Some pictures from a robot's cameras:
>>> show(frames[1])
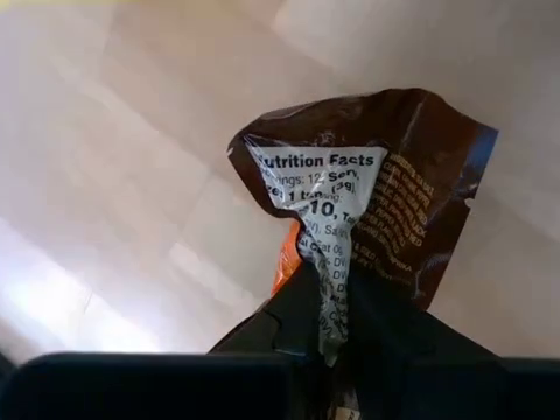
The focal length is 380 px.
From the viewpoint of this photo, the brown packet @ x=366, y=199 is 0.085 meters away.
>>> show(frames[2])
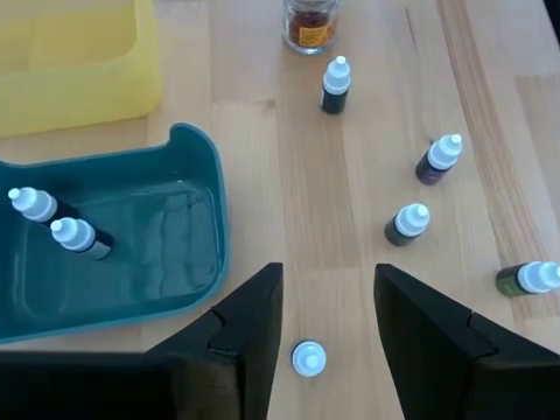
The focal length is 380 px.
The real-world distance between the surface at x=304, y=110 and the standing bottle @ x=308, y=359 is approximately 0.177 meters.
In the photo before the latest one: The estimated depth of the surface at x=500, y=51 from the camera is 0.087 meters.
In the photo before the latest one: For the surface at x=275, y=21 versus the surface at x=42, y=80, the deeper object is the surface at x=42, y=80.
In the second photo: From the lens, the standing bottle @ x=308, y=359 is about 0.187 meters away.
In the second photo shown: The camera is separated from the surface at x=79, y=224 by 0.216 meters.
